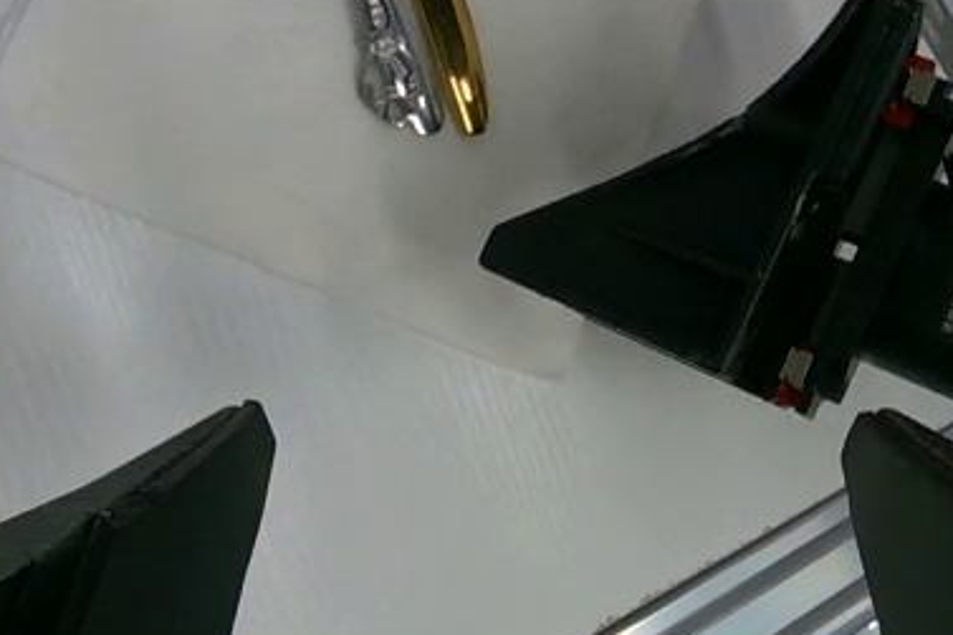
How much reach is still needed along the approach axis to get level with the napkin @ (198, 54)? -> 166 mm
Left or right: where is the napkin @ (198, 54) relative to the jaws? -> left
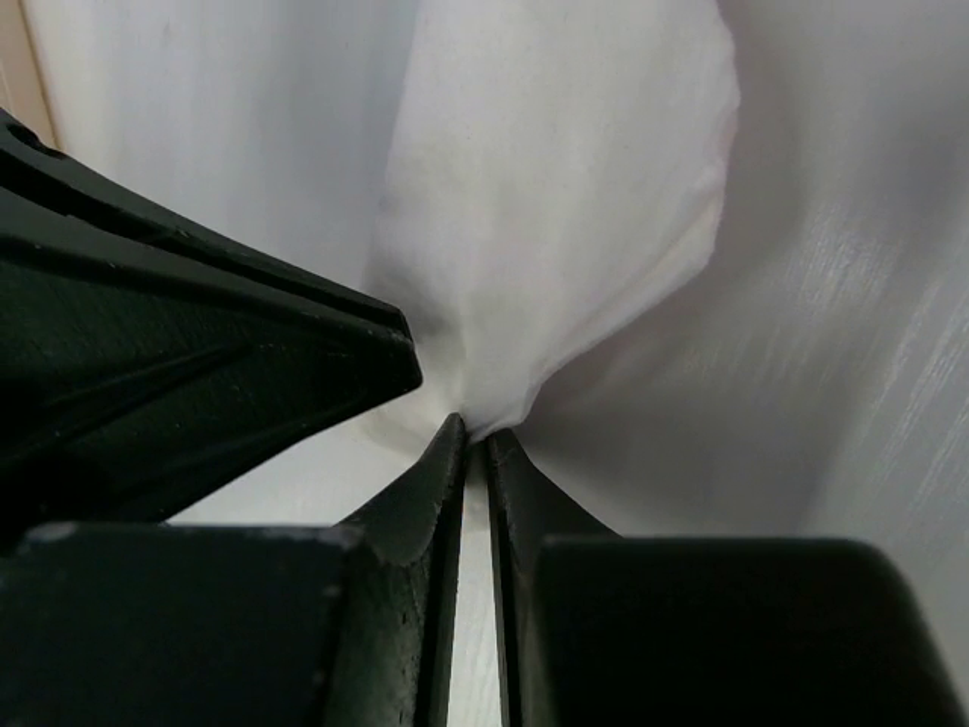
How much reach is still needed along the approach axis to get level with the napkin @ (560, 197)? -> 24 mm
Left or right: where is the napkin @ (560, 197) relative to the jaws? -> right
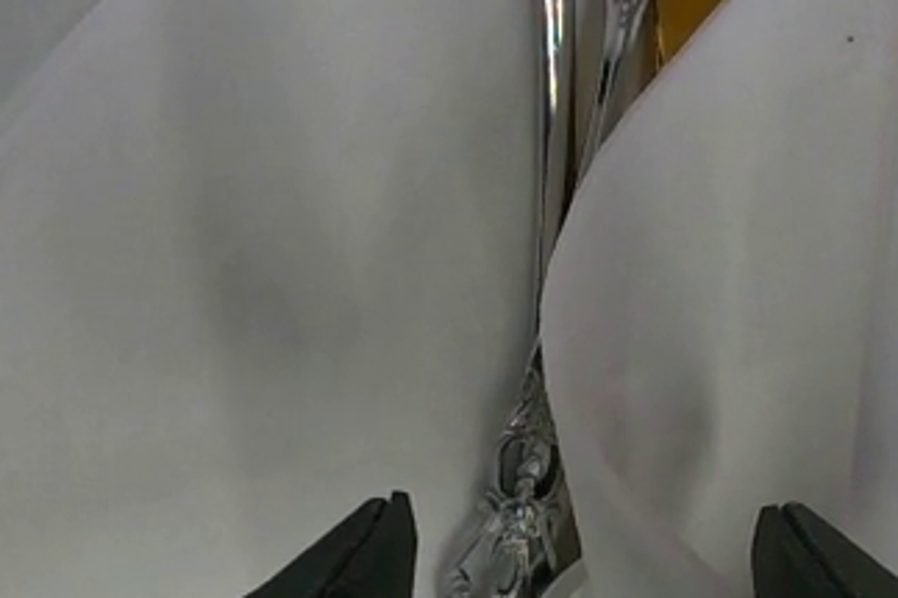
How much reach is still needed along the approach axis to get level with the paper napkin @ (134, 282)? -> 25 mm
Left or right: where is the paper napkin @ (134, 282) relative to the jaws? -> left
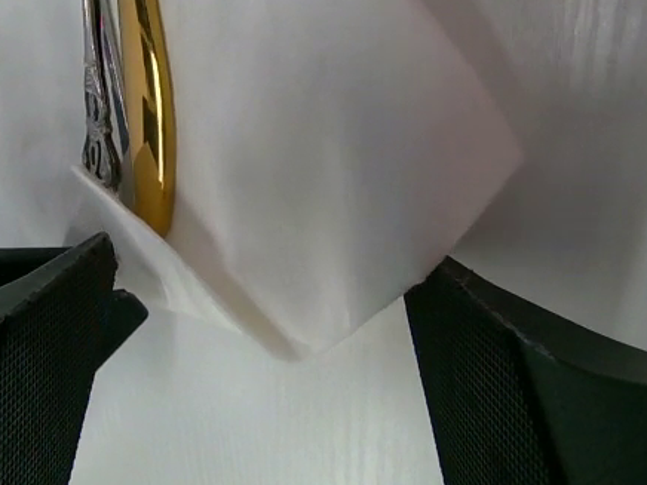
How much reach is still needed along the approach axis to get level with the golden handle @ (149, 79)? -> 64 mm
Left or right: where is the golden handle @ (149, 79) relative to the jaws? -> left
